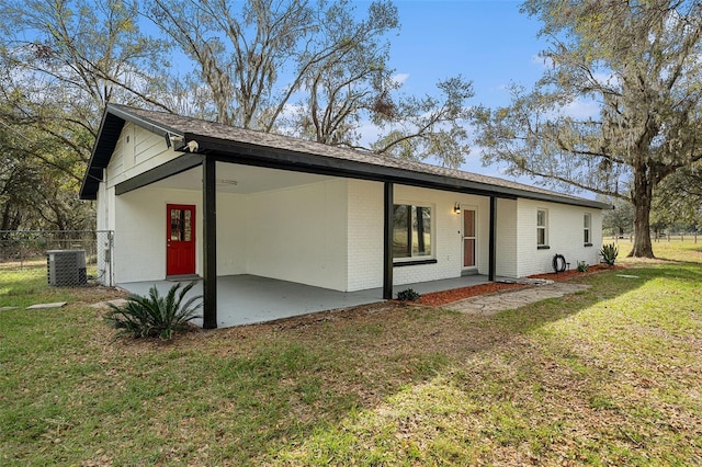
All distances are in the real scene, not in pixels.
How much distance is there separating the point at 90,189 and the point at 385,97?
13139 mm

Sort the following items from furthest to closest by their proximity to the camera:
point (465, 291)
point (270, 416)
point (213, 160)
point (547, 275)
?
point (547, 275) > point (465, 291) > point (213, 160) > point (270, 416)

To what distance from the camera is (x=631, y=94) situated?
13703 millimetres

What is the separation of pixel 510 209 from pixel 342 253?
549cm

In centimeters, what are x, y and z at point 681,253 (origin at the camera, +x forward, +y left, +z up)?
(1988, -1800, -110)

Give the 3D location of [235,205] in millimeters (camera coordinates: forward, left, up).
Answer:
(10867, 3443, 832)

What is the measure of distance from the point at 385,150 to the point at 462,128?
13.4 ft

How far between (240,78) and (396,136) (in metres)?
8.20

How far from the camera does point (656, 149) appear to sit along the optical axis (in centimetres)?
1512

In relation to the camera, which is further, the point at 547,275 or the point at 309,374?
the point at 547,275

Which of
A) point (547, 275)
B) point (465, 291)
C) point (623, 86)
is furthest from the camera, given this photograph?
point (623, 86)

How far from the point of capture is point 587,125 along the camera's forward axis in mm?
16344

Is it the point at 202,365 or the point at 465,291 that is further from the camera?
the point at 465,291

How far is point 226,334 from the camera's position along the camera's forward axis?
4801 millimetres

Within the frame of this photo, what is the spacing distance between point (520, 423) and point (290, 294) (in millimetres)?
5483

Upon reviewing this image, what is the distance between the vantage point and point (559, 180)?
61.2 feet

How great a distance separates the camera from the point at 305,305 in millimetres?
6555

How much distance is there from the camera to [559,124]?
16.5m

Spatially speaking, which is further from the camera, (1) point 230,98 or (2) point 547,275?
(1) point 230,98

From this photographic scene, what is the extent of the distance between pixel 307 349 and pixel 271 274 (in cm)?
595

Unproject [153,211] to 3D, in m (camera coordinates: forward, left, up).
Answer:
(9.52, 5.16, 0.59)

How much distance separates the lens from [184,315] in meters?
4.90

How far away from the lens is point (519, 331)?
511 cm
